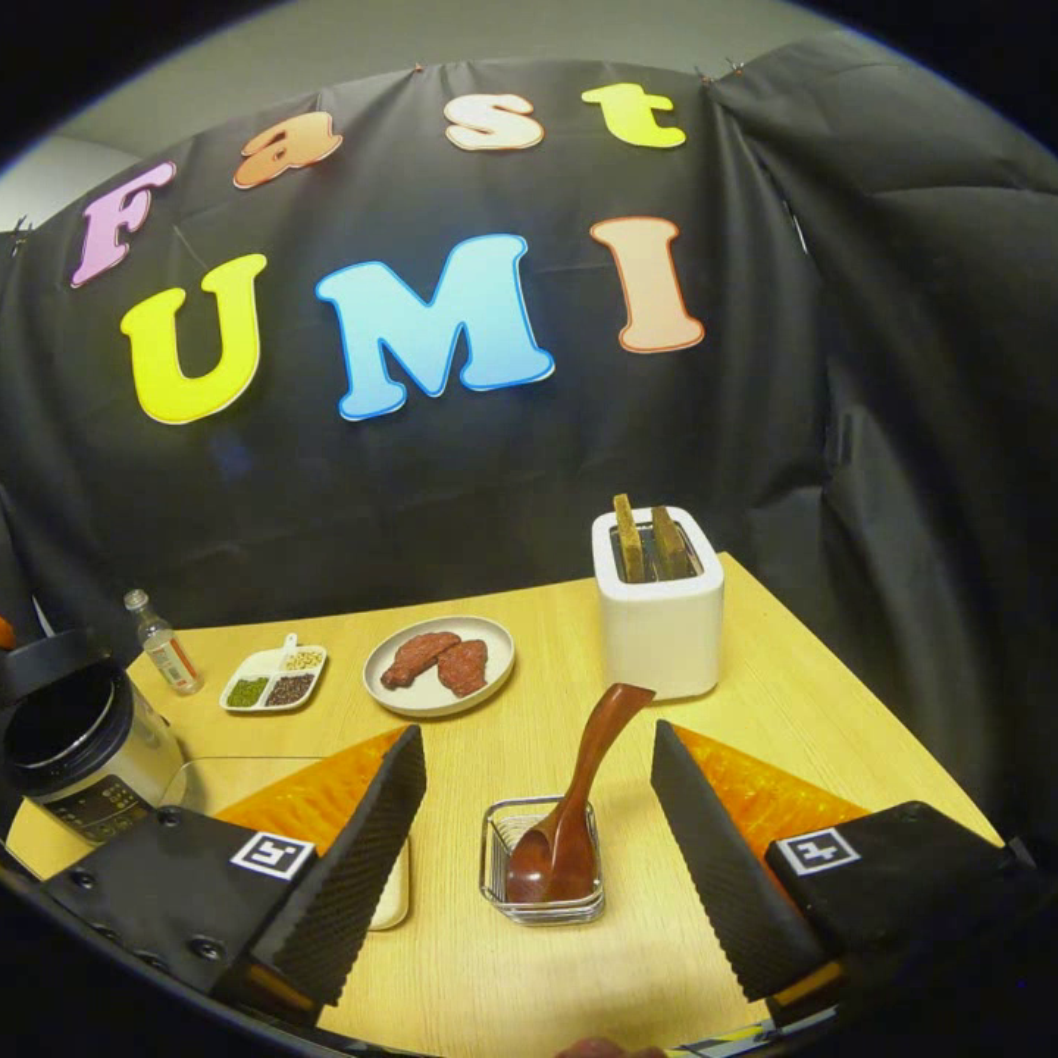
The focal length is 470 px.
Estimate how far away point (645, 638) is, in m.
0.436
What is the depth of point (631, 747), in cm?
41.6
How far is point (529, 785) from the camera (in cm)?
39.0
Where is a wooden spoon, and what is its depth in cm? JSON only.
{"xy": [570, 808], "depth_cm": 25.3}
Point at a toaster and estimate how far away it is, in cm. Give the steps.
Pixel: (659, 617)
Edge pixels: (599, 601), (723, 597)
Apparent span = sqrt((723 - 599)^2 + (601 - 597)^2) = 124 px
Physical span ≈ 11.8 cm
Depth = focal length * physical span / apparent span = 470 * 11.8 / 124 = 44.7 cm
